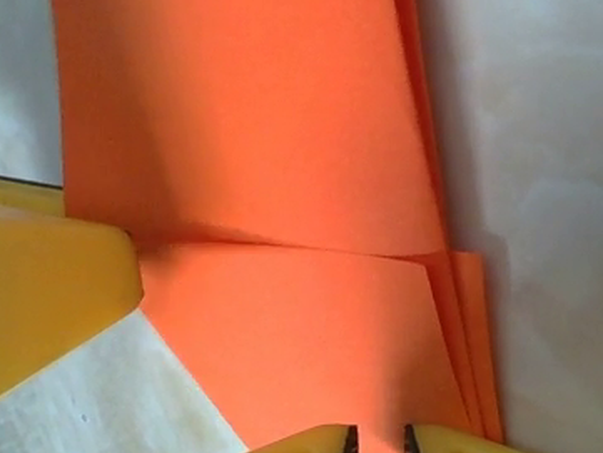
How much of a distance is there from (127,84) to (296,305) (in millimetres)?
57

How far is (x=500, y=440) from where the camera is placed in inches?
3.24

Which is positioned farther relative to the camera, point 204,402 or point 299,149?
point 204,402

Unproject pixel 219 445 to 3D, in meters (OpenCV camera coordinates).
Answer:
(-0.018, 0.050, 0.155)

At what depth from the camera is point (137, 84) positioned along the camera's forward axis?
0.127 meters

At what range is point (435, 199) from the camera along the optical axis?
0.079 meters

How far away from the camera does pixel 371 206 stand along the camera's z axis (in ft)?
0.284

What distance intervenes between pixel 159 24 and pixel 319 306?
5.7 centimetres

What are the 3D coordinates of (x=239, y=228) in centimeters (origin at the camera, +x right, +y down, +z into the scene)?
(-1.0, 0.0, 11.2)

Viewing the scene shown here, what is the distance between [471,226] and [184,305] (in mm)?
69

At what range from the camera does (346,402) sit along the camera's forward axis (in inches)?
3.99

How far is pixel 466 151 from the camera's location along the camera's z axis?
77 mm

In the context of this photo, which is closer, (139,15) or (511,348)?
(511,348)

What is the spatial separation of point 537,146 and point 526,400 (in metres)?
0.031

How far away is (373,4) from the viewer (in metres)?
0.078

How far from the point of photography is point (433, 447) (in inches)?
3.15

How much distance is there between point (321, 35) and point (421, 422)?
0.054 meters

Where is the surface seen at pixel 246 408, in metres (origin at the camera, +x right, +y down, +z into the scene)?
(-0.010, 0.034, 0.125)

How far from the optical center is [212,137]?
11.1cm

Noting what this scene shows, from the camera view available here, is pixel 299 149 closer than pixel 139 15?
Yes

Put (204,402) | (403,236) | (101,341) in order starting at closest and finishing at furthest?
(403,236) < (204,402) < (101,341)

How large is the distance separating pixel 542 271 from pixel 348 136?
0.031 m

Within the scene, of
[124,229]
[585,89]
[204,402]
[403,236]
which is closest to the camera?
[585,89]
